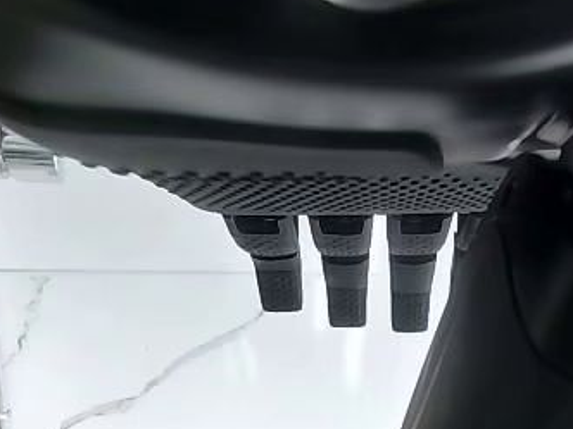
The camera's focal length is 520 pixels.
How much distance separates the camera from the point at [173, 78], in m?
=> 0.065 meters
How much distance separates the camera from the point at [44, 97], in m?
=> 0.070 meters
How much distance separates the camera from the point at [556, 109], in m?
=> 0.055 meters
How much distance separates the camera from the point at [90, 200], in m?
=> 0.564 meters
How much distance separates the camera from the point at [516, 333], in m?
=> 0.059 meters
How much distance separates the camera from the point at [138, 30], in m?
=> 0.062 meters
